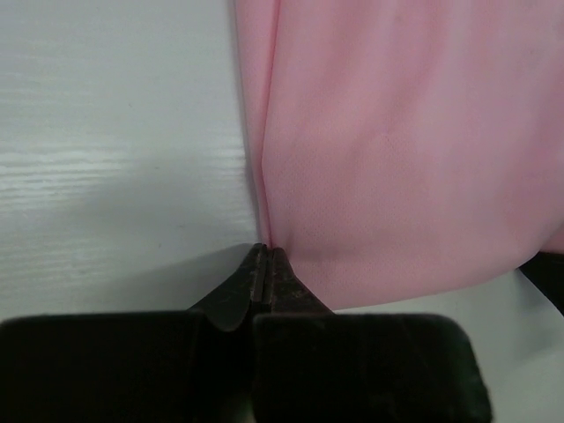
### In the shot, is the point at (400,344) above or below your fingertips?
Below.

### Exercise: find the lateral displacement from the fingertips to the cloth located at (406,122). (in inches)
Right: 2.4 in.

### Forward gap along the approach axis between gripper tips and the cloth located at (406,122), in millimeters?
49 mm.

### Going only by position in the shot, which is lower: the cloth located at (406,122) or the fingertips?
The fingertips.

